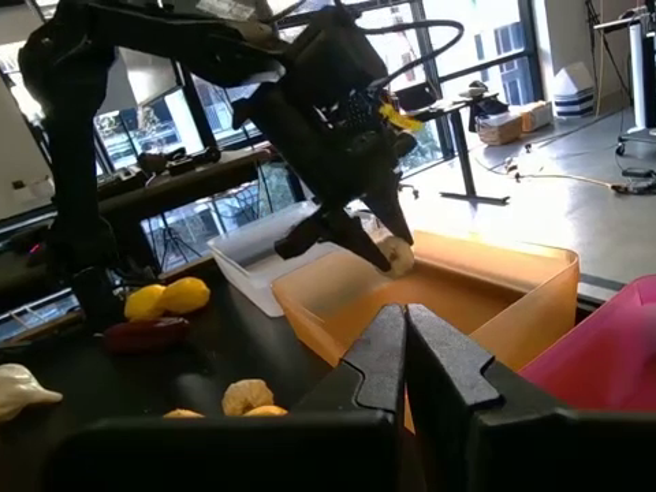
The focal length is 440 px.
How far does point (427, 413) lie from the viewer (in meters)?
0.079

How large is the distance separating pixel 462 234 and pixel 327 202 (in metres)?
0.143

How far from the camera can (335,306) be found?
0.512 metres

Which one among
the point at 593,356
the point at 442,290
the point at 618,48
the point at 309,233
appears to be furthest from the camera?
the point at 618,48

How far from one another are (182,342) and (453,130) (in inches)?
128.05

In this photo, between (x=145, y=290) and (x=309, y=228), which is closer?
(x=309, y=228)

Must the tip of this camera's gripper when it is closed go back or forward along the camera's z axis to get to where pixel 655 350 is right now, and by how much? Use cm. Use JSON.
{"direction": "forward", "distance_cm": 17.3}

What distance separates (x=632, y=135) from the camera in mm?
3407

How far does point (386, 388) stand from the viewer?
6.4cm

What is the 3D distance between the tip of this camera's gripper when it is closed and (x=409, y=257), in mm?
369

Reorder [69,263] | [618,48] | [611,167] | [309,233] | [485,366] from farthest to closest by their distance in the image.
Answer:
[618,48], [611,167], [69,263], [309,233], [485,366]

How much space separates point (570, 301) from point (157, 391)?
0.409 m

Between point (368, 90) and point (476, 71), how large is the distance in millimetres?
5184

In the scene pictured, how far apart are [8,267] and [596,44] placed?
5960 mm

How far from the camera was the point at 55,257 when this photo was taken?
64.8 centimetres

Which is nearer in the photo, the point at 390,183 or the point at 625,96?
the point at 390,183

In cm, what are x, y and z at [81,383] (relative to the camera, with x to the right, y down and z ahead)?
(-29.3, 16.4, 55.5)

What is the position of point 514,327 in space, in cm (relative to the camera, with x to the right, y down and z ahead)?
(12.8, 5.6, 29.5)

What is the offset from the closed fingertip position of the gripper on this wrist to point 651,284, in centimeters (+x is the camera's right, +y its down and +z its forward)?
(19.4, 0.7, 16.8)

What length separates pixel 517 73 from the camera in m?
5.100

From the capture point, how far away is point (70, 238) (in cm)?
63.6

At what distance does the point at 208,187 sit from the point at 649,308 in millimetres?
1003

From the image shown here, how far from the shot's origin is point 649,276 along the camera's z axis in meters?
0.276

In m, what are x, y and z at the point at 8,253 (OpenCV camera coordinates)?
(-0.842, 0.020, 1.249)

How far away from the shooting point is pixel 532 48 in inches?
198.38

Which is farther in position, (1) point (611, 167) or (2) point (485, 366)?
(1) point (611, 167)

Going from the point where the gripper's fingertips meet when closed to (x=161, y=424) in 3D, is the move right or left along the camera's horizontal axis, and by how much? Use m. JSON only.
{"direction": "left", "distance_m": 0.033}
